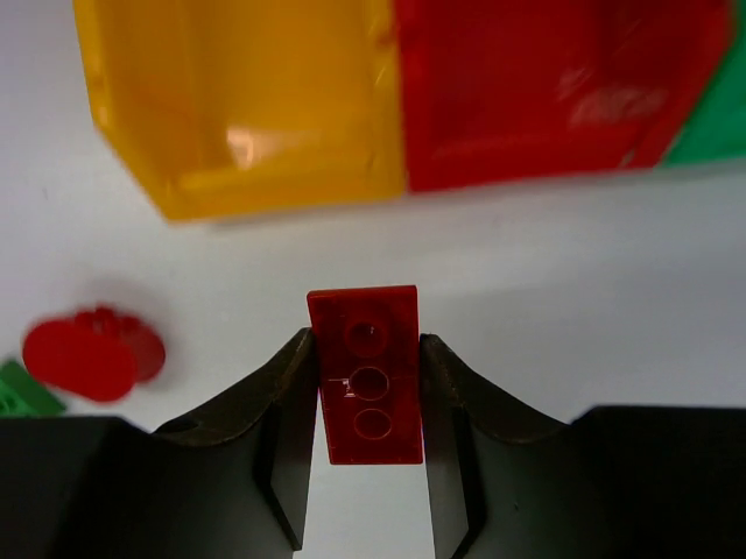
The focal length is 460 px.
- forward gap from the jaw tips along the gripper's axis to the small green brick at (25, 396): 3.3 centimetres.
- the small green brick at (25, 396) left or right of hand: Left.
